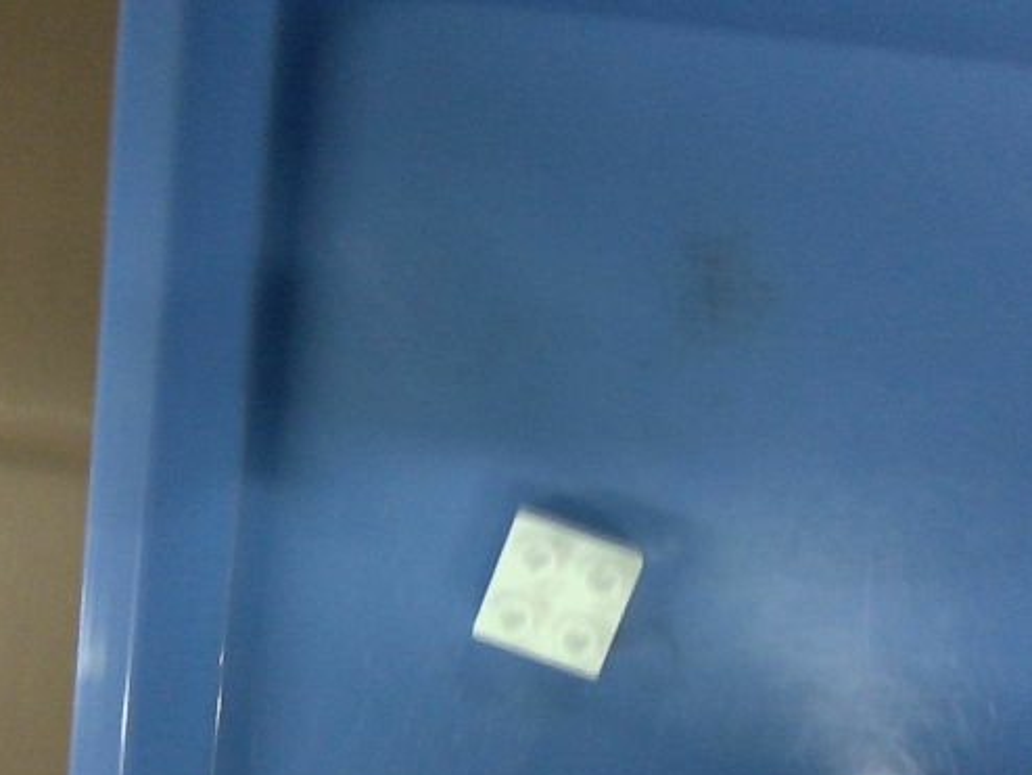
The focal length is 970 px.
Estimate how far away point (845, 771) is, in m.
0.282
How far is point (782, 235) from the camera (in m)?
0.263
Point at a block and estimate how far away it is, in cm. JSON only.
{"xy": [560, 592], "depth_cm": 26.6}
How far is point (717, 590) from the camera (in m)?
0.276
